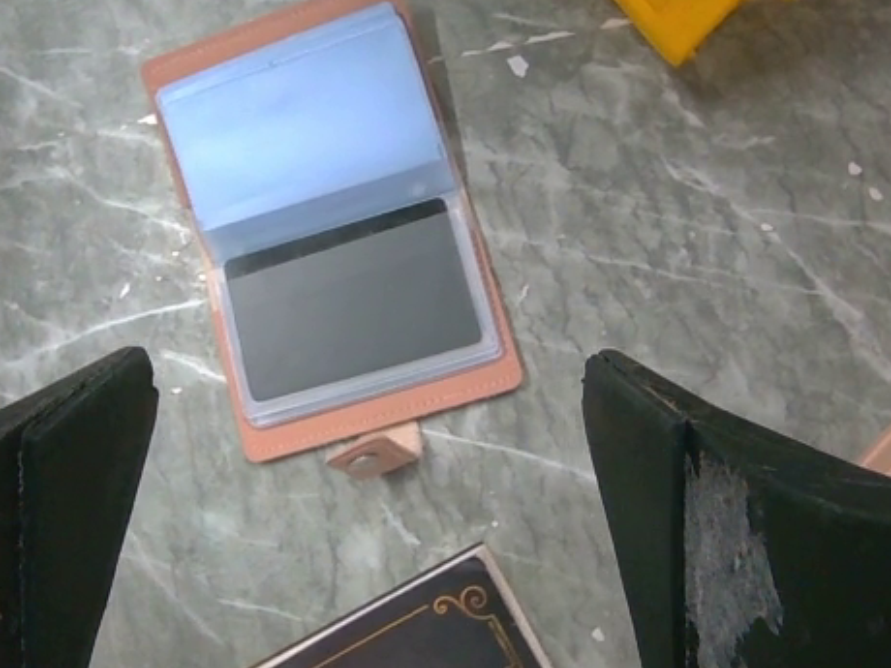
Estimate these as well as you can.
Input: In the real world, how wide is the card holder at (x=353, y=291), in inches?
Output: 3.9 in
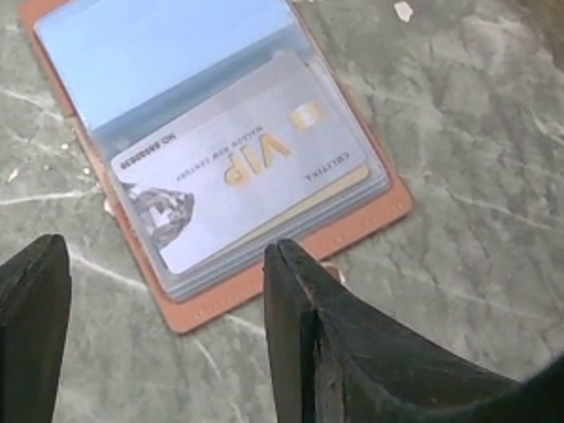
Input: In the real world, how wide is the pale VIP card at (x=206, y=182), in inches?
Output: 1.9 in
